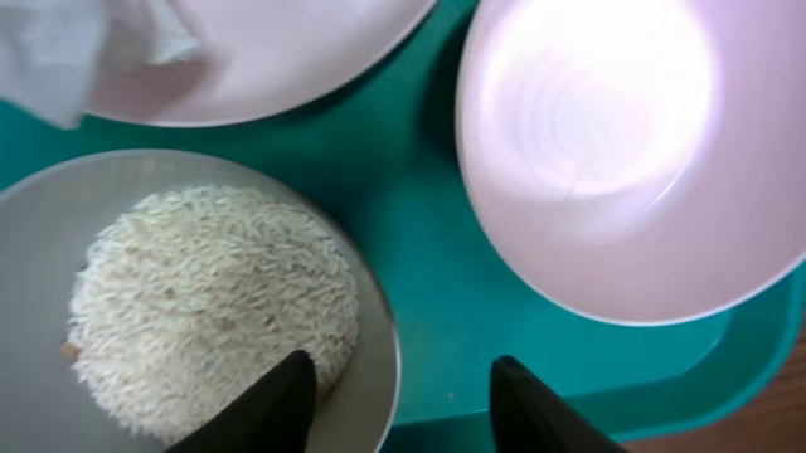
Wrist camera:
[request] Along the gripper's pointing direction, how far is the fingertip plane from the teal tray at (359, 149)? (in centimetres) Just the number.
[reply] 7.4
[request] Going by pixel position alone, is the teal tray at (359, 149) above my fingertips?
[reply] yes
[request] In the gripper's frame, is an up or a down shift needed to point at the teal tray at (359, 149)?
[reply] up
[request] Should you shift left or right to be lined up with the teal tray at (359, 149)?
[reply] left
